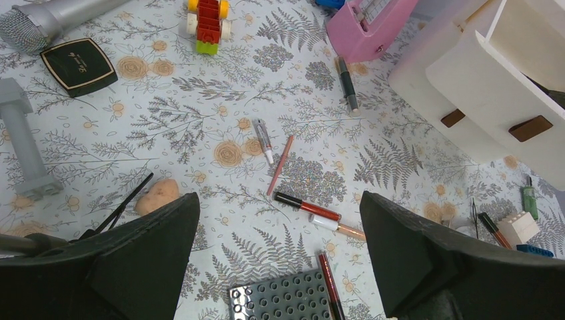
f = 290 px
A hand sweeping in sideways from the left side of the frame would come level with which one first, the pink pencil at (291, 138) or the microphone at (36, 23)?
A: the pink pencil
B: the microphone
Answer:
B
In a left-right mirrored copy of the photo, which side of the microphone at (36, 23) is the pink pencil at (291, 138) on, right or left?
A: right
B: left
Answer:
B
